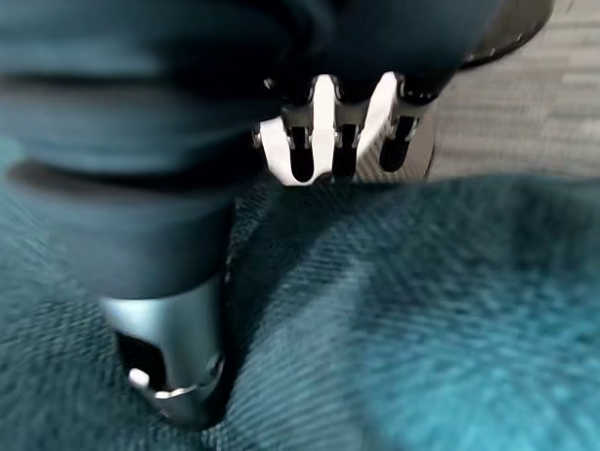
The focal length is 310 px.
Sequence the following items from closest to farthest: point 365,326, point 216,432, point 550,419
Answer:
point 550,419
point 365,326
point 216,432

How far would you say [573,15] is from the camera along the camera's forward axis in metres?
0.666

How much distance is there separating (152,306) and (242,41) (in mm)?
52

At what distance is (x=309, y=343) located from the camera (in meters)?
0.069

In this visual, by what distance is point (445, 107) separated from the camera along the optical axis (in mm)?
706

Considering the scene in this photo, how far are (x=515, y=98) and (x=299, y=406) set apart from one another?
0.773m

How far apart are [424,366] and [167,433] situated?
0.063 m

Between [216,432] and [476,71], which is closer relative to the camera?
[216,432]

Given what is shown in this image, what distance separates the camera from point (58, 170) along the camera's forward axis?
0.046m

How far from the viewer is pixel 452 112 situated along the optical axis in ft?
2.266

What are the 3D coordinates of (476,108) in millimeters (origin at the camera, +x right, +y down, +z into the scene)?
(365, -243, 671)

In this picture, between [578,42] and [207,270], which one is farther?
[578,42]

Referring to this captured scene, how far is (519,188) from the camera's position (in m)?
0.069

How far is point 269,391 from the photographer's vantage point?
0.071 metres

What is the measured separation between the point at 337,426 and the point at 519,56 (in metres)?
0.857

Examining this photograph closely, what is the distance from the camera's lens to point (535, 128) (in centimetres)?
59.9

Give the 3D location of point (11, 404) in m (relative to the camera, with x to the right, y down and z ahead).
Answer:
(-0.070, 0.043, 0.069)
